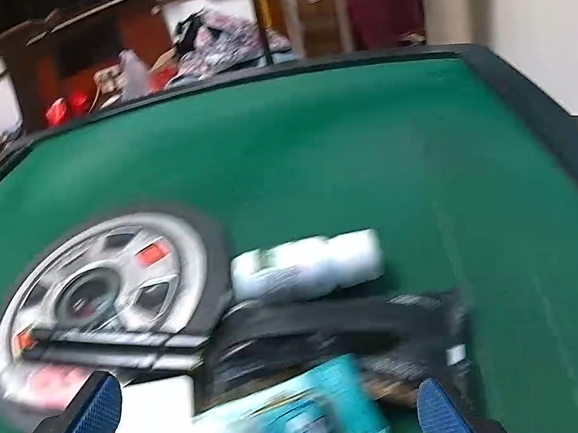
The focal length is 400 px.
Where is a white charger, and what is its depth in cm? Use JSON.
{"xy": [150, 431], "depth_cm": 17.2}
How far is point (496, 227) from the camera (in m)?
0.243
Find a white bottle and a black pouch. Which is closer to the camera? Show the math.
White bottle: at (308, 261), depth ≈ 21.8 cm
Black pouch: at (340, 328), depth ≈ 17.2 cm
Comparison: 17.2 < 21.8
Closer: black pouch
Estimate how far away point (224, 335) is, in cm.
19.1
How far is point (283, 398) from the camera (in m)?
0.161
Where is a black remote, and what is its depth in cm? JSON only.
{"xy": [118, 339], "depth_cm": 22.8}
